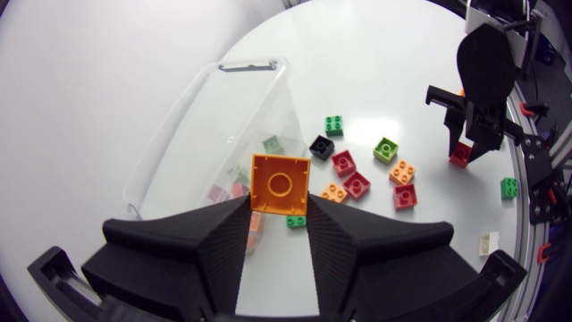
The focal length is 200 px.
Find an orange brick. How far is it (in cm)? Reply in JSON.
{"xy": [279, 184], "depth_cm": 10.7}
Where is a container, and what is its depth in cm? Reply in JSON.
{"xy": [191, 125], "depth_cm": 33.2}
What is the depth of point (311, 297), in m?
0.23
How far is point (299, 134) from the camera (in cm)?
33.5
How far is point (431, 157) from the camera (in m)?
0.26
